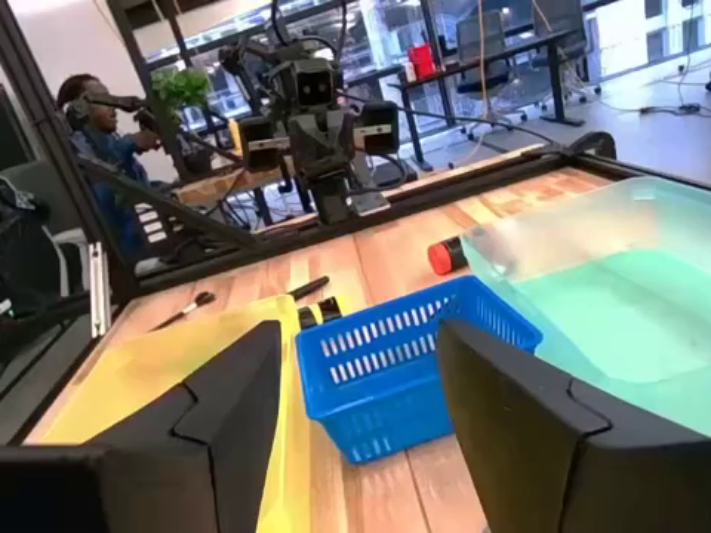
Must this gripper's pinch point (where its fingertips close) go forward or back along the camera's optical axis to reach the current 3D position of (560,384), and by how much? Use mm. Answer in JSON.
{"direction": "back", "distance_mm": 33}

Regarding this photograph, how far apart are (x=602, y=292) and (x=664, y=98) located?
4.49 metres

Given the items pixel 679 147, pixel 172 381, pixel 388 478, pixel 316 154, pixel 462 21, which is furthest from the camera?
pixel 462 21

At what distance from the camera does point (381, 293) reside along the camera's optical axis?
0.54 meters

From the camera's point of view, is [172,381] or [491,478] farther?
[172,381]

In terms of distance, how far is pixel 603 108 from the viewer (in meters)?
4.44

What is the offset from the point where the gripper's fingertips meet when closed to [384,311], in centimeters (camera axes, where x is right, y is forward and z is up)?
(2.0, 28.4, -1.8)

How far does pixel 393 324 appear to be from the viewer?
1.301 ft

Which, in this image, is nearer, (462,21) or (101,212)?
(101,212)

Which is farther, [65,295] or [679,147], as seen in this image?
[679,147]

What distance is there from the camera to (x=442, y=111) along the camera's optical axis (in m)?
4.40

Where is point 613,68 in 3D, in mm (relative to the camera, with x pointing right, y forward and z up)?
(2292, 4403, 1760)

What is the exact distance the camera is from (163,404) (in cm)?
6.6

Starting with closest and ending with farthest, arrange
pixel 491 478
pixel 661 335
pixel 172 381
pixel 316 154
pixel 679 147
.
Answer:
pixel 491 478 < pixel 661 335 < pixel 172 381 < pixel 316 154 < pixel 679 147

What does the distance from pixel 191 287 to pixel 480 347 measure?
2.312 ft

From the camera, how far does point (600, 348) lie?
14.28 inches

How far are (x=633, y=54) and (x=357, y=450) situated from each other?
511.2 cm

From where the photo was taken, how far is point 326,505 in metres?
0.30

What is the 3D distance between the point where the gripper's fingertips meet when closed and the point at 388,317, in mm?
287

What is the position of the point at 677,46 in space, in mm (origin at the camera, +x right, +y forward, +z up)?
(2768, 4295, 1896)

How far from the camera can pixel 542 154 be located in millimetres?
789

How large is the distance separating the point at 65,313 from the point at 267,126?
1.650 feet

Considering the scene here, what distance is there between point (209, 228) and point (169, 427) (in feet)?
2.31

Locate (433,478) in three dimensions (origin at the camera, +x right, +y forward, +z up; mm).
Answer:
(47, 296, -129)

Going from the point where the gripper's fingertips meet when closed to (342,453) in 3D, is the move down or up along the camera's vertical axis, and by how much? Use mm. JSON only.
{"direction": "down", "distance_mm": 102}

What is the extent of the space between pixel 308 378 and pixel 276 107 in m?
0.37

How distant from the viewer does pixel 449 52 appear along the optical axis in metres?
4.27
